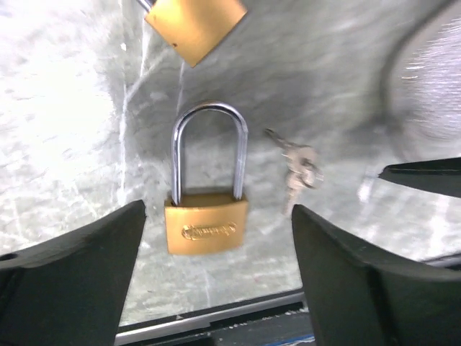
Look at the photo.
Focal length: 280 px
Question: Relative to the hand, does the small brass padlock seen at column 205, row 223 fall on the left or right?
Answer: left

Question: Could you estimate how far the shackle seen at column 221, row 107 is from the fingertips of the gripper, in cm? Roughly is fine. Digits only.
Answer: 6

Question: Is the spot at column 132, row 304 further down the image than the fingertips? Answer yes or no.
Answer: yes

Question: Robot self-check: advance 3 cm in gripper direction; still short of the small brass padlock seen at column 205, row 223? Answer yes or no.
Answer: no

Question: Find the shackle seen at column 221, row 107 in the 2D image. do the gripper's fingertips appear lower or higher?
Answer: lower

